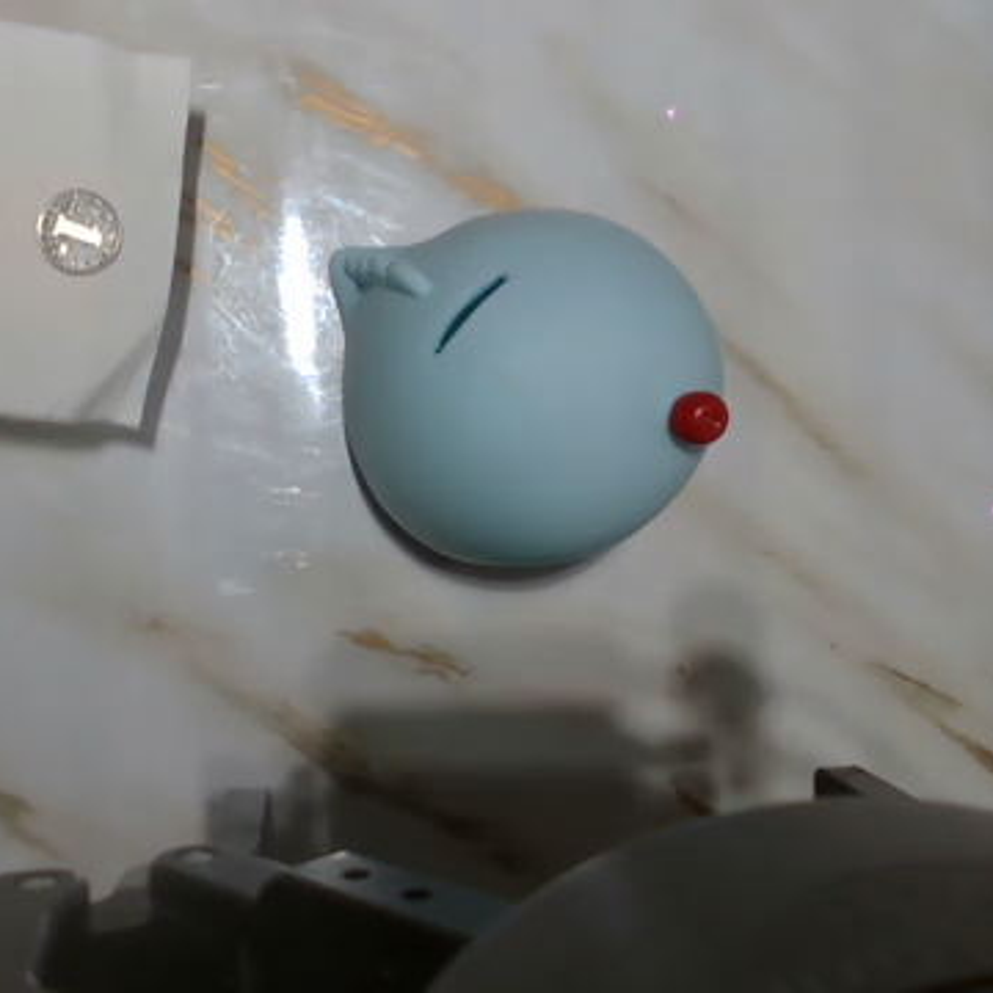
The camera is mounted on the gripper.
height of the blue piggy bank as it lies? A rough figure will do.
Its top is 109 mm up.
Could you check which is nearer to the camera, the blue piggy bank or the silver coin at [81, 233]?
The blue piggy bank, I think.
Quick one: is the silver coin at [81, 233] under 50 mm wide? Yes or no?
Yes
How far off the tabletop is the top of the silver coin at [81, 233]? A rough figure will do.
It reaches 49 mm.
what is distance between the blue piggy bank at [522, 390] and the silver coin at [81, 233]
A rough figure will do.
It's about 146 mm.
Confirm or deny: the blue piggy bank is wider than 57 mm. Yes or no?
Yes
